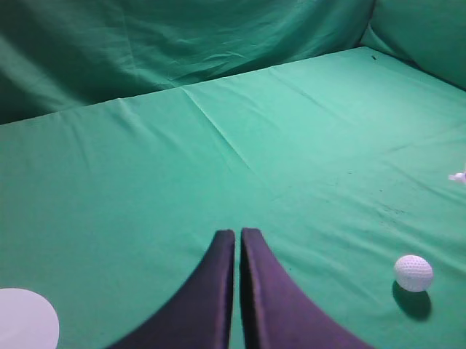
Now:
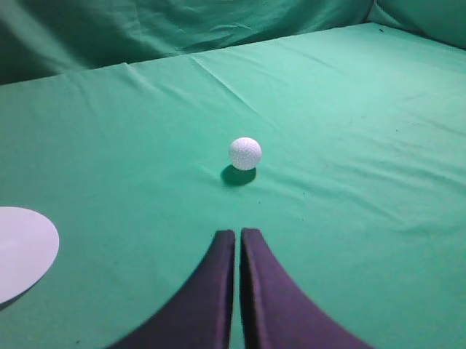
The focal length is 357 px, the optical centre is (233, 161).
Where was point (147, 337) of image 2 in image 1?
on the gripper
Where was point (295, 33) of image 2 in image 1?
[289, 60]
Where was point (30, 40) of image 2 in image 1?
[22, 80]
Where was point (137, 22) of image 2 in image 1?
[130, 56]
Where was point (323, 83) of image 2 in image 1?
[313, 128]
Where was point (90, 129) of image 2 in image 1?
[84, 184]
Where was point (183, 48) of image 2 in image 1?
[177, 78]
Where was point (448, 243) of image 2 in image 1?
[420, 330]
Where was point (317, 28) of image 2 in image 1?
[310, 54]
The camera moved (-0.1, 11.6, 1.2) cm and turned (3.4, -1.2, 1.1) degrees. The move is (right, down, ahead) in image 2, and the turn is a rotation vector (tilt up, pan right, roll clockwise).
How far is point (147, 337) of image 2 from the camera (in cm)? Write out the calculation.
Same point in image 1: it moves with the camera, so can't triangulate
Estimated depth ≈ 6.3 cm
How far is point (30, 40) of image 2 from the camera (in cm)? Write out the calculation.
Same point in image 1: (22, 80)
Lens distortion: small
Without the rotation = (22, 80) rotated by (-3.4, 1.2, -1.1) degrees = (33, 107)
Disparity in y = 107 - 40 = 67 px
Pixels from centre = 107 - 161 = -54 px
Depth = (focal length · move down - pixels from centre · move ahead) / disparity = (357 · 11.6 - (-54) · 1.2) / 67 = (4141.2 - (-64.8)) / 67 = 4206 / 67 = 62.8 cm
